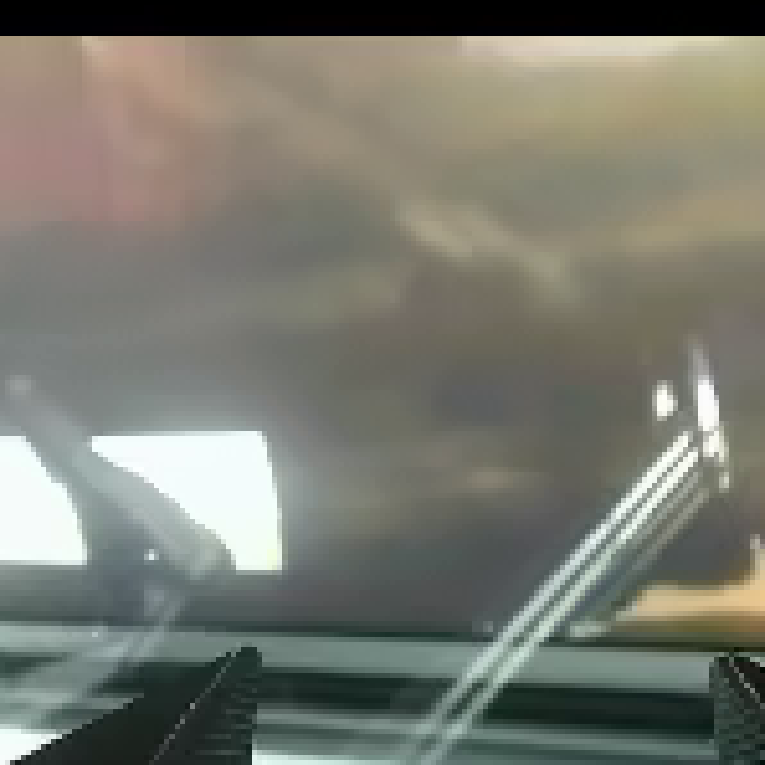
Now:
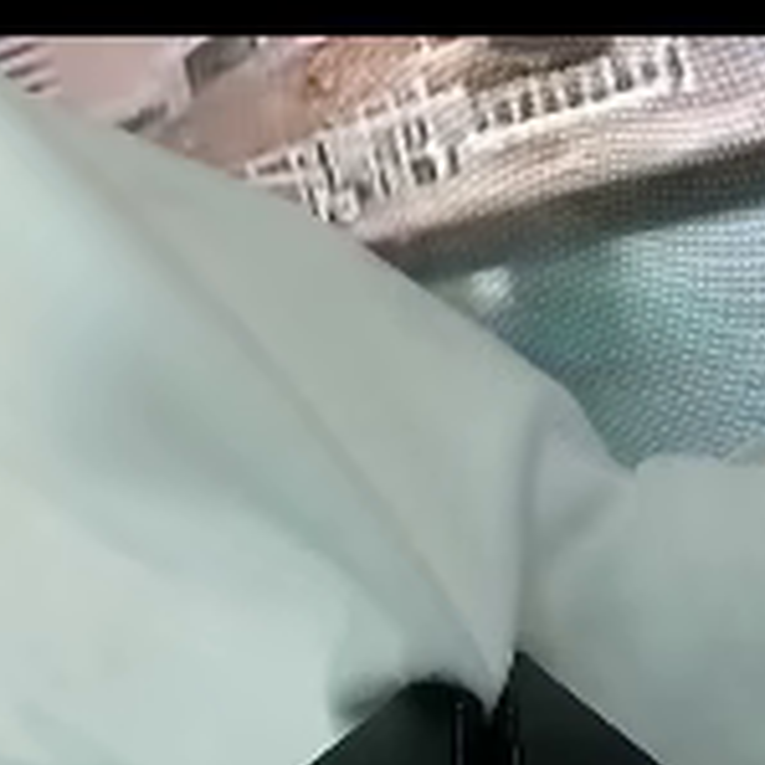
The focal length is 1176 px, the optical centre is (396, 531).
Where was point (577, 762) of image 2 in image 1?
on the gripper
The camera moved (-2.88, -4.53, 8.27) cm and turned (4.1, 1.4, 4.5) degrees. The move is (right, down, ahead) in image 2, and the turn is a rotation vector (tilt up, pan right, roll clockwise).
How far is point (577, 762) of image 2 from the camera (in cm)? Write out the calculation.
Match in image 1: it moves with the camera, so can't triangulate
Depth by eye ≈ 13.3 cm
